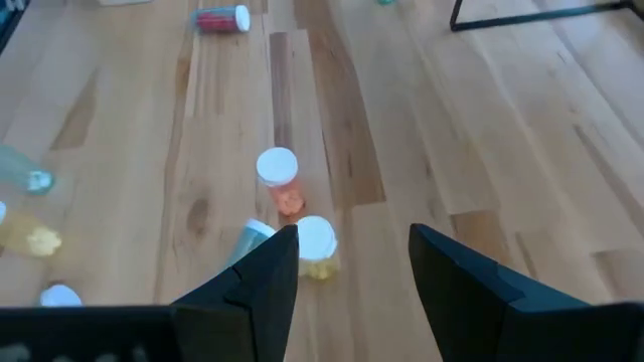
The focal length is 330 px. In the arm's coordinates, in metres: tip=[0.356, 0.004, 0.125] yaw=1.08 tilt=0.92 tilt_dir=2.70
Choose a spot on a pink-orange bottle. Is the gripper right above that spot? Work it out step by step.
Pink-orange bottle: at (276, 161)
Where the gripper would land: (357, 312)
Offset right in the picture ≈ -0.049 m
Offset up in the picture ≈ 0.081 m
Picture right, in the arm's axes = (cos(yaw), sin(yaw)) = (cos(1.08), sin(1.08)) = (0.471, 0.882)
Picture up, in the arm's axes = (-sin(yaw), cos(yaw)) = (-0.882, 0.471)
Move = offset right × picture right + offset up × picture up = -0.049 × (0.471, 0.882) + 0.081 × (-0.882, 0.471) = (-0.095, -0.005) m
New position = tip + move = (0.356, 0.004) + (-0.095, -0.005) = (0.261, -0.001) m
Distance to move = √((-0.095)² + (-0.005)²) = 0.095 m
Lined up (within 0.02 m)? 0.095 ≥ 0.02, so no
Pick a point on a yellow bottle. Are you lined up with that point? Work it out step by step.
Yellow bottle: at (27, 237)
Where the gripper would land: (357, 312)
Offset right in the picture ≈ -0.262 m
Offset up in the picture ≈ 0.057 m
Picture right, in the arm's axes = (cos(yaw), sin(yaw)) = (cos(1.08), sin(1.08)) = (0.471, 0.882)
Picture up, in the arm's axes = (-sin(yaw), cos(yaw)) = (-0.882, 0.471)
Move = offset right × picture right + offset up × picture up = -0.262 × (0.471, 0.882) + 0.057 × (-0.882, 0.471) = (-0.174, -0.204) m
New position = tip + move = (0.356, 0.004) + (-0.174, -0.204) = (0.182, -0.200) m
Distance to move = √((-0.174)² + (-0.204)²) = 0.268 m
Lined up (within 0.02 m)? 0.268 ≥ 0.02, so no
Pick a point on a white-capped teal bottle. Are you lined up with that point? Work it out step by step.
White-capped teal bottle: at (23, 174)
Where the gripper would land: (357, 312)
Offset right in the picture ≈ -0.291 m
Offset up in the picture ≈ 0.116 m
Picture right, in the arm's axes = (cos(yaw), sin(yaw)) = (cos(1.08), sin(1.08)) = (0.471, 0.882)
Picture up, in the arm's axes = (-sin(yaw), cos(yaw)) = (-0.882, 0.471)
Move = offset right × picture right + offset up × picture up = -0.291 × (0.471, 0.882) + 0.116 × (-0.882, 0.471) = (-0.239, -0.202) m
New position = tip + move = (0.356, 0.004) + (-0.239, -0.202) = (0.117, -0.198) m
Distance to move = √((-0.239)² + (-0.202)²) = 0.313 m
Lined up (within 0.02 m)? 0.313 ≥ 0.02, so no
